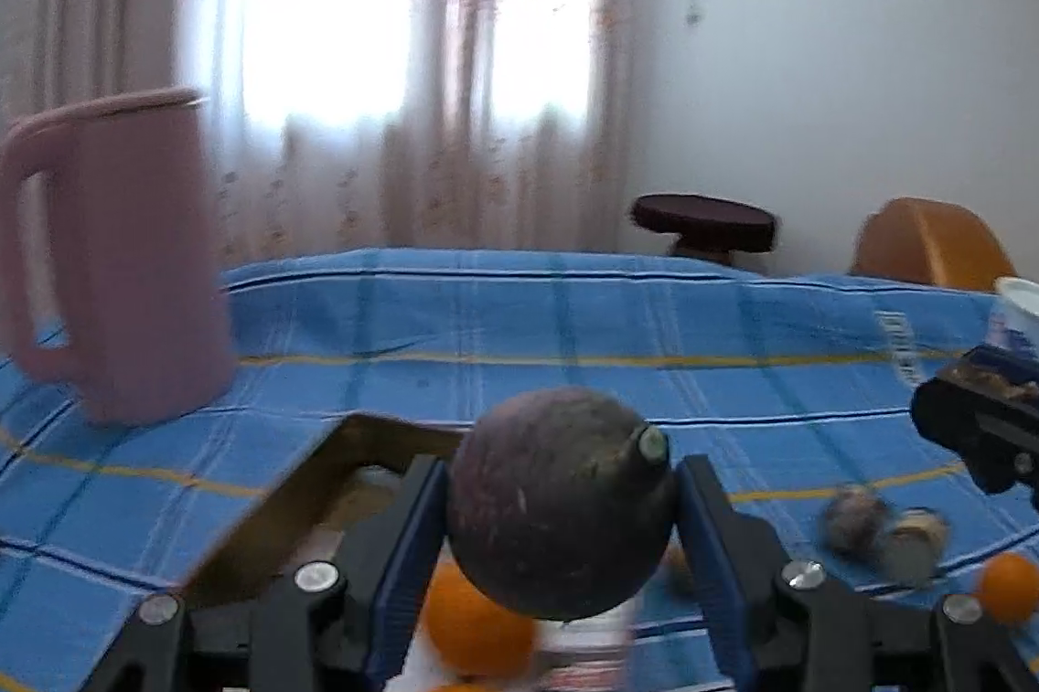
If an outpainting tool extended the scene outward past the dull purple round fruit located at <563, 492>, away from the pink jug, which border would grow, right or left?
right

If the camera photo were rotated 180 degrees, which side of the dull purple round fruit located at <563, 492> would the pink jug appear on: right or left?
right

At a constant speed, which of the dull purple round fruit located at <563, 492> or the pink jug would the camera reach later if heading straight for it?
the pink jug

